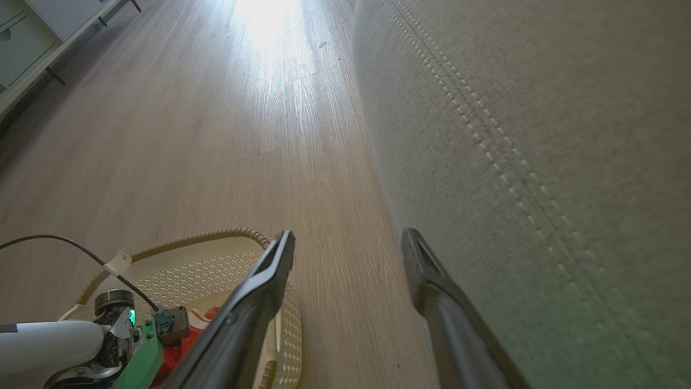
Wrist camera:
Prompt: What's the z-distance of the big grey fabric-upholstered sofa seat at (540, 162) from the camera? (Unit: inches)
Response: 4.0 in

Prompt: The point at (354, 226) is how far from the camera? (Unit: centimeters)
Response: 48.9 cm

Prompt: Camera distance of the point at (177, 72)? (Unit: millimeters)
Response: 1063 mm

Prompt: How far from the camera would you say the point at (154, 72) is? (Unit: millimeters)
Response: 1126 mm

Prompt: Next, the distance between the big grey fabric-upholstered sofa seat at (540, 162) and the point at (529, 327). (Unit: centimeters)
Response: 6.5 cm

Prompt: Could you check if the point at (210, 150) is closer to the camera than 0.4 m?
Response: no

